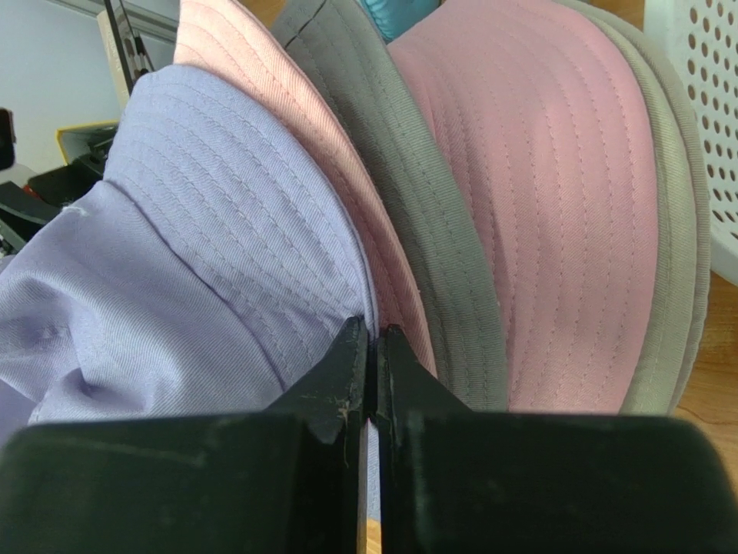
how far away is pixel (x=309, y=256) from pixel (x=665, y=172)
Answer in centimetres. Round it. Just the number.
11
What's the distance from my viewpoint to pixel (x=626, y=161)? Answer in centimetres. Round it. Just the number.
15
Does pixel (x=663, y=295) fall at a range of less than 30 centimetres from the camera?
Yes.
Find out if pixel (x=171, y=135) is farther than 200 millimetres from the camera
No.
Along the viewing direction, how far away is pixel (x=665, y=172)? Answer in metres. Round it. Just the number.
0.15
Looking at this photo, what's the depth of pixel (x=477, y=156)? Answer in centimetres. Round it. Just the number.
15
